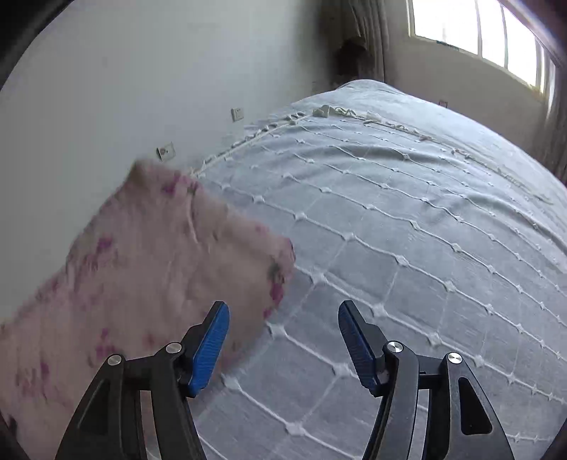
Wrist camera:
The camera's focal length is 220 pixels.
In this image, the depth of the point at <206, 327> is roughly 9 centimeters.
The depth of the point at <355, 206> is 29 centimeters.
From the viewpoint of this photo, the point at <176, 176> is 25 centimeters away.
The camera sees the point at <135, 340> at a depth of 13 centimeters.
